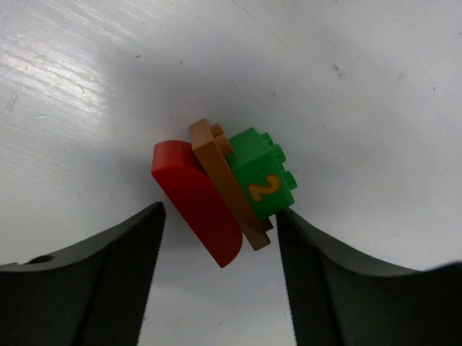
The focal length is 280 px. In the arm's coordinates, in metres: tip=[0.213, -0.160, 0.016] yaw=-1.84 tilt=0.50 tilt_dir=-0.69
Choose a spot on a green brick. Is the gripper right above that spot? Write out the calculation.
Green brick: pixel (261, 176)
Going straight down, the gripper lands at: (218, 208)
Gap right in the image ≈ 0.015 m
Gap up in the image ≈ 0.027 m
Image right, in the arm's axes = (cos(yaw), sin(yaw)) = (cos(-1.84), sin(-1.84)) = (-0.266, -0.964)
Image up, in the arm's axes = (-sin(yaw), cos(yaw)) = (0.964, -0.266)
Move = gap right × image right + gap up × image up = 0.015 × (-0.266, -0.964) + 0.027 × (0.964, -0.266) = (0.022, -0.022) m
Target = tip + move = (0.213, -0.160) + (0.022, -0.022) = (0.235, -0.182) m
Length of the move = √(0.022² + (-0.022)²) = 0.031 m
Lined up (within 0.02 m)? 0.031 ≥ 0.02, so no
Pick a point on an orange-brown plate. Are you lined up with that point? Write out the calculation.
Orange-brown plate: pixel (229, 191)
Going straight down, the gripper lands at: (218, 208)
Gap right in the image ≈ 0.001 m
Gap up in the image ≈ 0.021 m
Image right, in the arm's axes = (cos(yaw), sin(yaw)) = (cos(-1.84), sin(-1.84)) = (-0.266, -0.964)
Image up, in the arm's axes = (-sin(yaw), cos(yaw)) = (0.964, -0.266)
Move = gap right × image right + gap up × image up = 0.001 × (-0.266, -0.964) + 0.021 × (0.964, -0.266) = (0.020, -0.007) m
Target = tip + move = (0.213, -0.160) + (0.020, -0.007) = (0.233, -0.167) m
Length of the move = √(0.020² + (-0.007)²) = 0.021 m
Lined up (within 0.02 m)? 0.021 ≥ 0.02, so no
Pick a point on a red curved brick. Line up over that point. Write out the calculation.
Red curved brick: pixel (198, 205)
Going straight down, the gripper lands at: (218, 208)
Gap right in the image ≈ -0.012 m
Gap up in the image ≈ 0.015 m
Image right, in the arm's axes = (cos(yaw), sin(yaw)) = (cos(-1.84), sin(-1.84)) = (-0.266, -0.964)
Image up, in the arm's axes = (-sin(yaw), cos(yaw)) = (0.964, -0.266)
Move = gap right × image right + gap up × image up = -0.012 × (-0.266, -0.964) + 0.015 × (0.964, -0.266) = (0.018, 0.008) m
Target = tip + move = (0.213, -0.160) + (0.018, 0.008) = (0.231, -0.152) m
Length of the move = √(0.018² + 0.008²) = 0.01970 m
Lined up to begin with (within 0.02 m)? 0.01970 < 0.02, so yes
